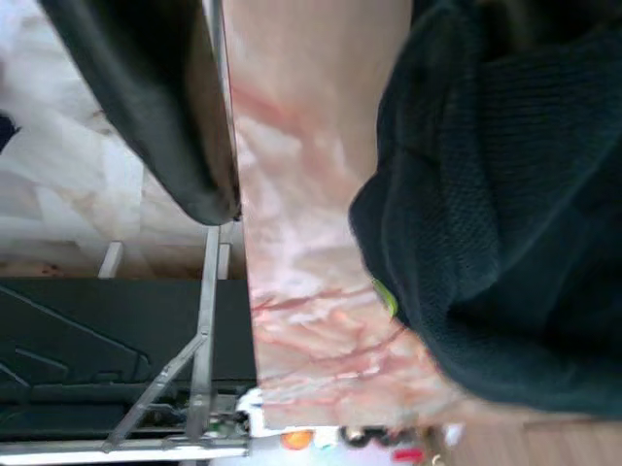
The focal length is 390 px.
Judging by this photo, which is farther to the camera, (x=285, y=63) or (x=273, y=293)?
(x=273, y=293)

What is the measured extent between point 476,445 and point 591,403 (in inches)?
42.88

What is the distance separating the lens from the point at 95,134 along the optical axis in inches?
40.14

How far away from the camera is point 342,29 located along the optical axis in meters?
0.139

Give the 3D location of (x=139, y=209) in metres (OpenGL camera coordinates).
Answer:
(-0.561, 0.105, -1.252)

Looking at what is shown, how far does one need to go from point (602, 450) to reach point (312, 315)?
88.9 centimetres

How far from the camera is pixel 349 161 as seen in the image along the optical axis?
0.612 feet

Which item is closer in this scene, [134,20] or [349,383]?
[134,20]

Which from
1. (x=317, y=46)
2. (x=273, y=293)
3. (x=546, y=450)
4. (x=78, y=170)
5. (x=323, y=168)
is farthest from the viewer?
(x=78, y=170)

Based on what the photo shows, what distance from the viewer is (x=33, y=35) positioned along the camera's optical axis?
2.708 feet

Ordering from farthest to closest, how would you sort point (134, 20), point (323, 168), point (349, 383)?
point (349, 383) → point (323, 168) → point (134, 20)

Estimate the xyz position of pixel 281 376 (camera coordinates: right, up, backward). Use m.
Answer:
(-0.035, -0.152, -0.435)

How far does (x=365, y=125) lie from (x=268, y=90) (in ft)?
0.147

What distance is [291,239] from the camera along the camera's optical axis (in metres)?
0.234

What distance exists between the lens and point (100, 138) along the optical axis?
1028mm

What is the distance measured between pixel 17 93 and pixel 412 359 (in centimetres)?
107.6

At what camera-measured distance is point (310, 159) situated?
185 mm

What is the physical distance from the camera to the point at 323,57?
14.7 cm

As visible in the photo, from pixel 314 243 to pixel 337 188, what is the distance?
0.156 ft

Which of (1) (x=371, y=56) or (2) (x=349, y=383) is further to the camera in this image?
(2) (x=349, y=383)

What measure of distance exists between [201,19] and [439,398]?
55.5 centimetres

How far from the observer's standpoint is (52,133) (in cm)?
101.2

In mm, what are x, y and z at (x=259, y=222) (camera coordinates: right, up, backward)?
(-30, 11, -221)
